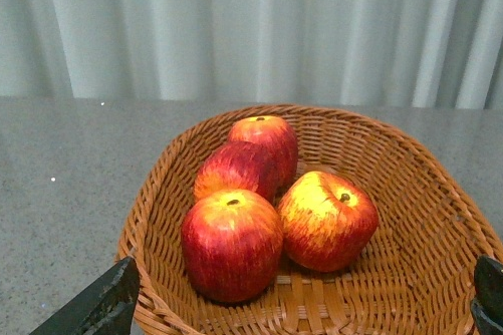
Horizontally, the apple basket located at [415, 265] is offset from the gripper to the right.
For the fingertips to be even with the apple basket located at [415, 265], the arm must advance 142 millimeters.
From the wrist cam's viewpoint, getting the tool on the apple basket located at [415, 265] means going down.
